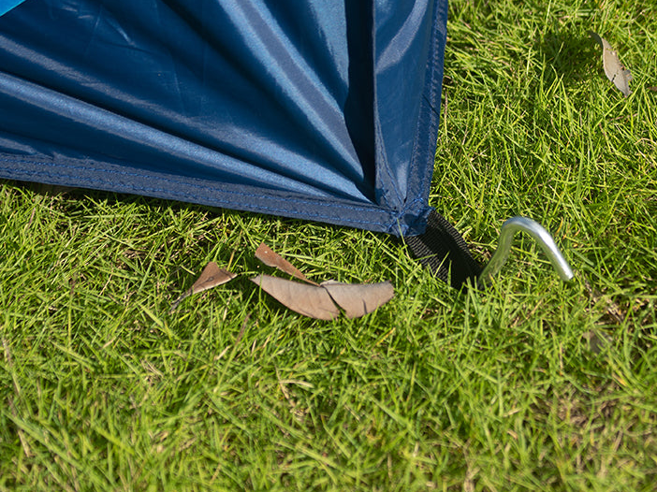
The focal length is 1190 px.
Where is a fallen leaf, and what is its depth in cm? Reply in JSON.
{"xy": [326, 297], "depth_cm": 57.1}
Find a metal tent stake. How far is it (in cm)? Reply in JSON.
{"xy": [538, 238], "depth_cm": 53.1}
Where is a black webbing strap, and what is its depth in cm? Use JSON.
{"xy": [444, 252], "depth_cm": 58.7}
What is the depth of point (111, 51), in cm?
57.1
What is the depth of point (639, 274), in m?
0.58
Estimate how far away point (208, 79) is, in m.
0.57
